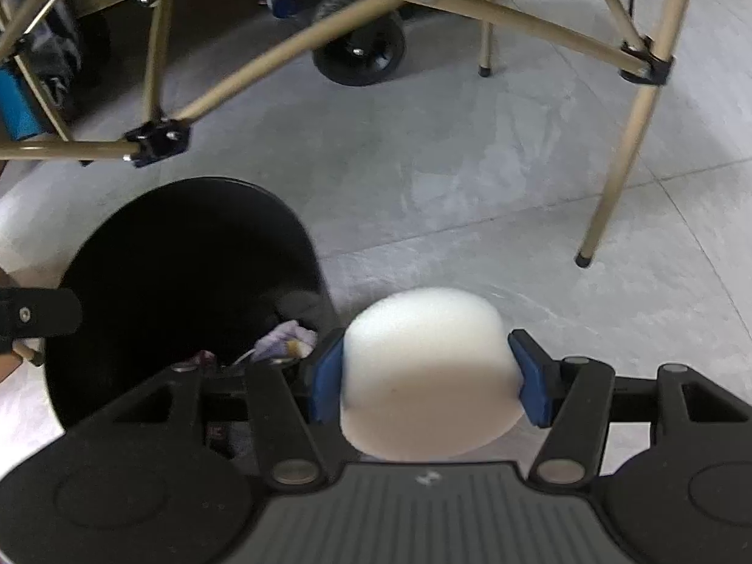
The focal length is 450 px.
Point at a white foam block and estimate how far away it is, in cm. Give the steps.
Position in the image: (429, 371)
Edges: (341, 379), (519, 368)
Size in pixels = √((519 − 341)² + (379 − 368)²) = 178 px
True size ≈ 4.7 cm
Depth = focal length × true size ÷ size in pixels = 450 × 4.7 ÷ 178 = 11.9 cm
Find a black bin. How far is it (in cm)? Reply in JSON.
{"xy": [126, 232], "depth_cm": 29.9}
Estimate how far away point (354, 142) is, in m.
0.714
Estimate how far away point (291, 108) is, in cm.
76.8
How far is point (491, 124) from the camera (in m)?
0.736
